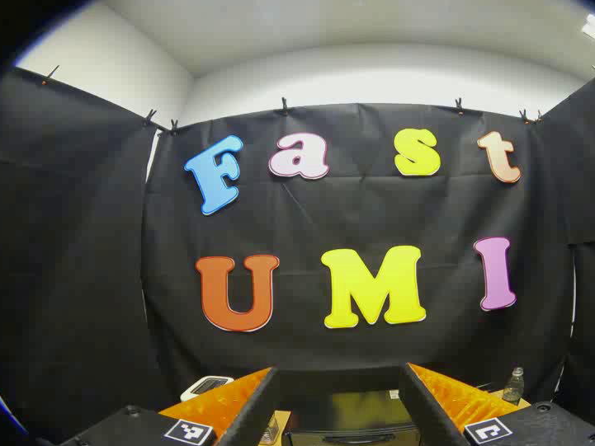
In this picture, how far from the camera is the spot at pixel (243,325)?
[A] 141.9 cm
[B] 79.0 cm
[B]
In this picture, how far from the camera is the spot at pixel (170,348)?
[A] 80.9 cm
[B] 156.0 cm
[A]
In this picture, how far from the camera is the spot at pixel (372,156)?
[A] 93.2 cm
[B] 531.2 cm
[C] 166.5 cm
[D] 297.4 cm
[A]
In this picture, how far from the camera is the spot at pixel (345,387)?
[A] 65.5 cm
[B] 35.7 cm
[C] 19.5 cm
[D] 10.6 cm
[A]
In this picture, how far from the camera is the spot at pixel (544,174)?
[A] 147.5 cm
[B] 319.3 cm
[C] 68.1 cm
[C]
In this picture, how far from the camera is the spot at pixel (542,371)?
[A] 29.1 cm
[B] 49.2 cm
[B]
